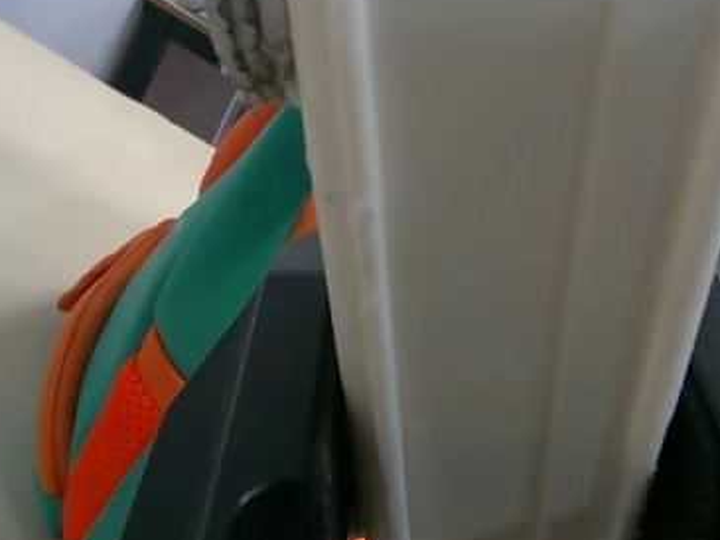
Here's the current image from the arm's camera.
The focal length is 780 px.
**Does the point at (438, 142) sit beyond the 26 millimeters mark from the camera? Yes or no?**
yes

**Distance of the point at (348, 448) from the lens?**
67 millimeters

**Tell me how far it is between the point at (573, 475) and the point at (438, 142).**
30 millimeters

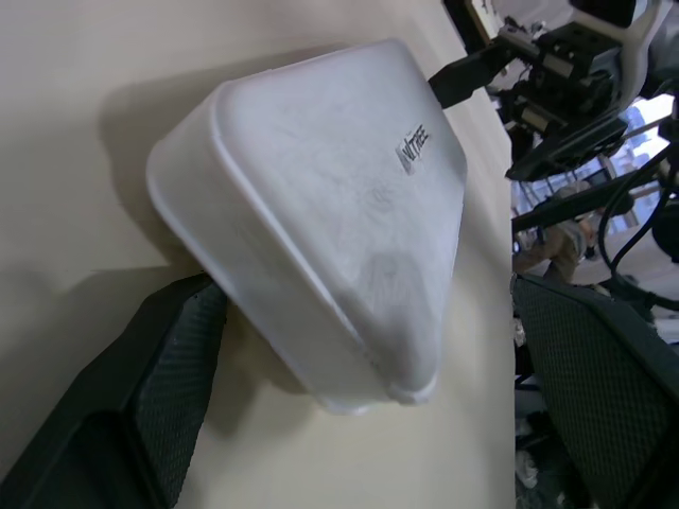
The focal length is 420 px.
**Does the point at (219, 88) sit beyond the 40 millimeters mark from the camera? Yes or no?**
yes

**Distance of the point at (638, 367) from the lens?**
61 millimeters

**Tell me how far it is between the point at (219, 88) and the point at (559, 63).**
205 millimeters

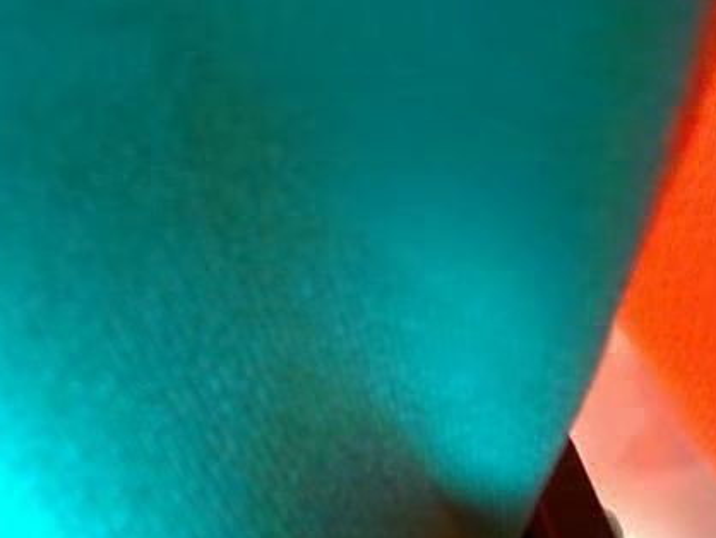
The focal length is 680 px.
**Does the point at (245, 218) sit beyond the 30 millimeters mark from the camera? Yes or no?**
yes

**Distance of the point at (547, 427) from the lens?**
67 millimeters

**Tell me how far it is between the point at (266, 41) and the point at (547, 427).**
44 millimeters

